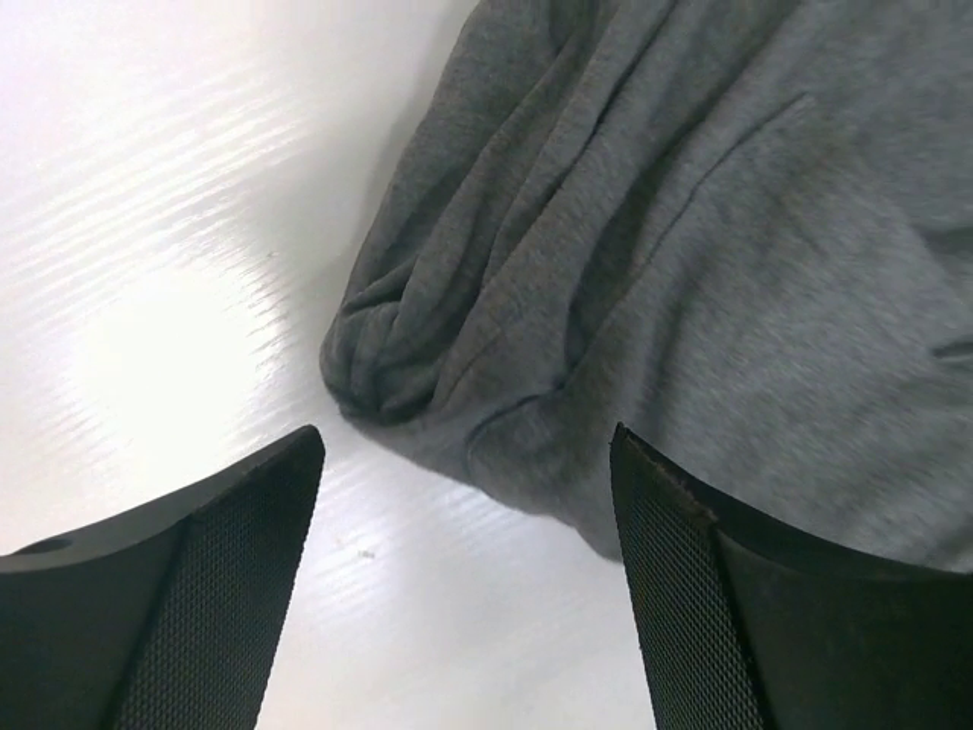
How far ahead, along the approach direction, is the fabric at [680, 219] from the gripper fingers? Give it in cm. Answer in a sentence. That'd be 6 centimetres.
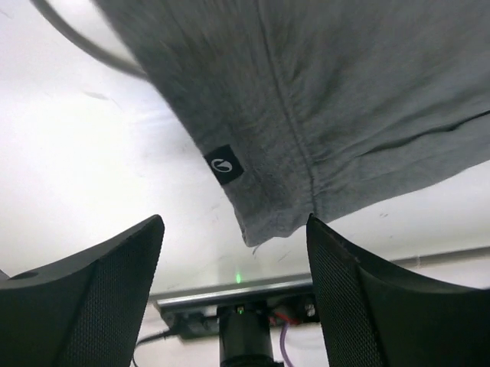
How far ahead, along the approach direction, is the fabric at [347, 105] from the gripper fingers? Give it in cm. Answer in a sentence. That'd be 9 centimetres.
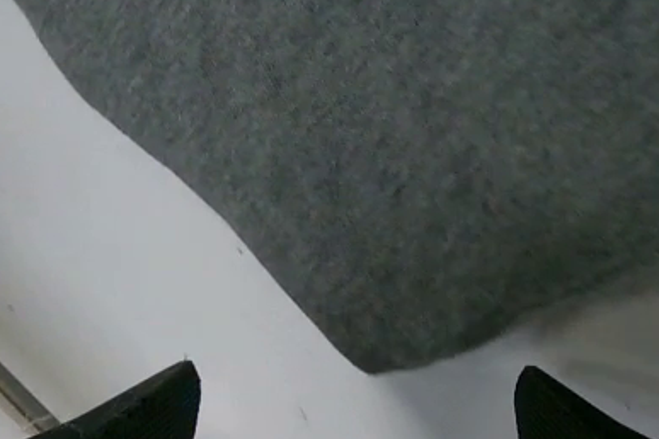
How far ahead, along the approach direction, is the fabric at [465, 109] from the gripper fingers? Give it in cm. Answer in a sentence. That'd be 4 centimetres.
